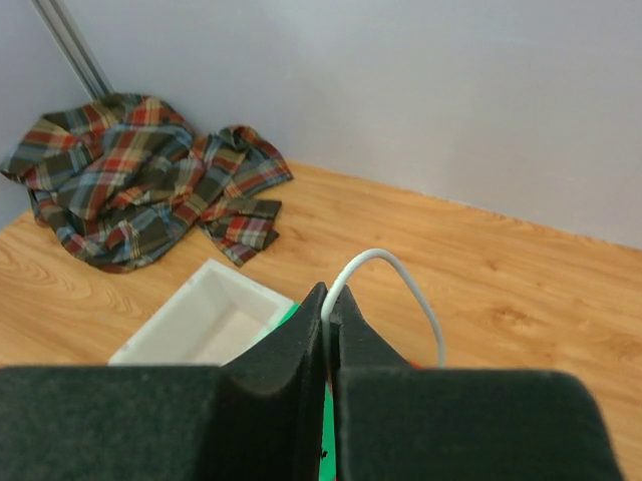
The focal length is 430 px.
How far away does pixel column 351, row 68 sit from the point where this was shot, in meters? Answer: approx. 0.519 meters
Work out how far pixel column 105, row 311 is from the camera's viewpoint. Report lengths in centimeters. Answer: approx. 56.5 centimeters
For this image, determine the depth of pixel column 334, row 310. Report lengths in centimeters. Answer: approx. 11.7 centimeters
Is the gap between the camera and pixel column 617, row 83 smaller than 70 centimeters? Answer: yes
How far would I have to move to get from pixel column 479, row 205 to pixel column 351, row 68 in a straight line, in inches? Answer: approx. 9.7 inches
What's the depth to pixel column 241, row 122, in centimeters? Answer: approx. 69.8 centimeters
